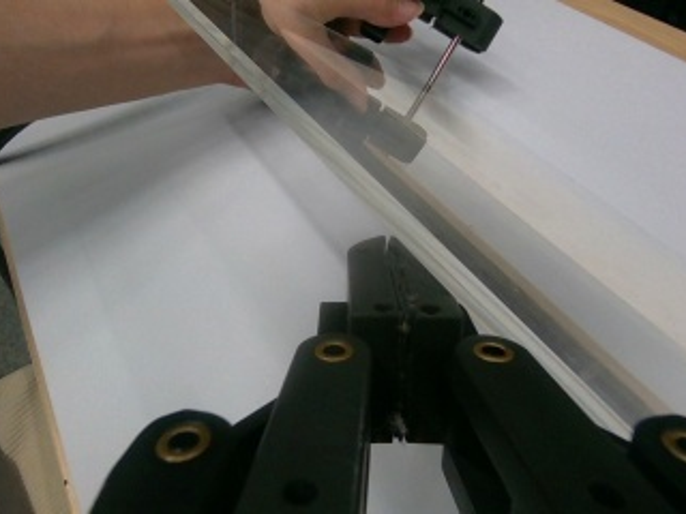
The z-distance from the camera to the point at (479, 24) is 30.8cm.
The z-distance from the camera to the point at (176, 247) is 26.6cm.
The z-distance from the camera to the point at (144, 202) is 28.9cm.
The z-distance from the camera to the point at (114, 88) is 26.5cm.
